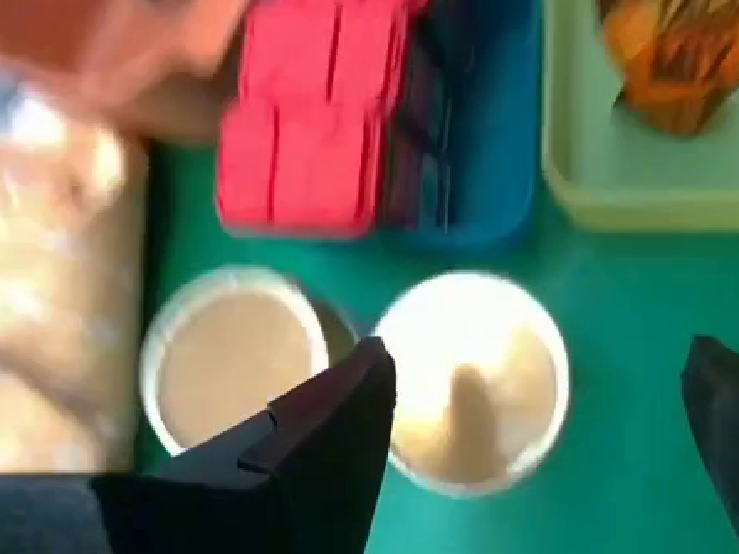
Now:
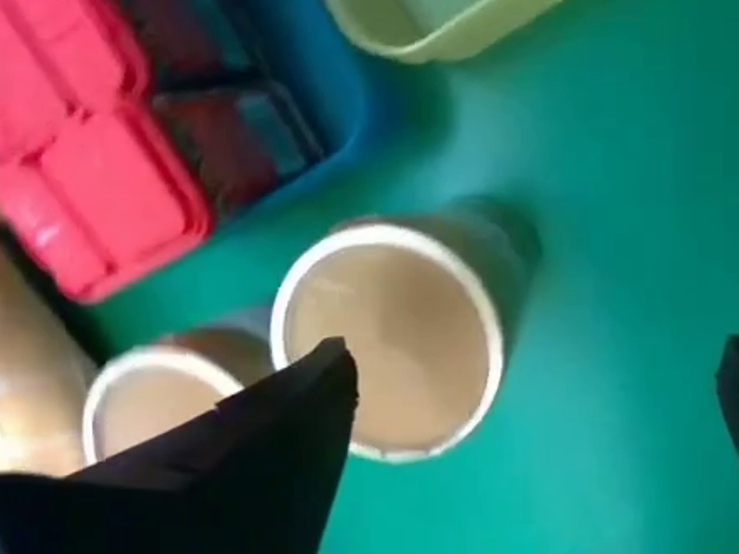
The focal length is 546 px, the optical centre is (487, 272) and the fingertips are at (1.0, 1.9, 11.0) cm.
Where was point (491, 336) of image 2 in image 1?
[558, 404]
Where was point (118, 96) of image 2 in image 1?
[370, 102]
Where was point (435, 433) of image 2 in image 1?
[470, 474]
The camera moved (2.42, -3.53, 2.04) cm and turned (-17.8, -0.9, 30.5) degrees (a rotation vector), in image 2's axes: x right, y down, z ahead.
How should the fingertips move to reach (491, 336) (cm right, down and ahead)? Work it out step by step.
Match in image 1: (558, 404)
Lens distortion: small
Without the rotation = (558, 404) rotated by (17.8, 0.9, -30.5) degrees = (578, 184)
Parallax in y = 184 - 336 = -152 px
Pixels from centre = 184 - 272 = -88 px
Depth = (focal length * move down - pixels from centre * move ahead) / parallax = (546 * (-3.53) - (-88) * 2.04) / (-152) = (-1927.38 - (-179.52)) / (-152) = -1747.86 / (-152) = 11.5 cm
Right of the camera = (x - centre x) * depth / focal length = (491 - 487) * 11.5 / 546 = 0.1 cm
Down from the camera = (y - centre y) * depth / focal length = (336 - 272) * 11.5 / 546 = 1.3 cm
Offset = (right, down, depth) - fingertips = (0.1, 1.3, 11.5) - (1.0, 1.9, 11.0) = (-0.9, -0.6, 0.5) cm
Would the fingertips close on that exact spot? maybe
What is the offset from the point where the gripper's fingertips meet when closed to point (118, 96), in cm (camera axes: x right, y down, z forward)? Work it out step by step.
Match in image 1: (370, 102)
Lens distortion: small
Without the rotation = (370, 102) rotated by (17.8, 0.9, -30.5) degrees = (236, -2)
Parallax in x = 236 - 118 = 118 px
Pixels from centre = 236 - 487 = -251 px
Depth = (focal length * move right - pixels from centre * move ahead) / parallax = (546 * 2.42 - (-251) * 2.04) / 118 = (1321.32 - (-512.04)) / 118 = 1833.36 / 118 = 15.5 cm
Right of the camera ~ -10.6 cm
Down from the camera ~ -5.1 cm
Offset = (right, down, depth) - fingertips = (-10.6, -5.1, 15.5) - (1.0, 1.9, 11.0) = (-11.6, -7.0, 4.5) cm
Would the fingertips close on that exact spot? no
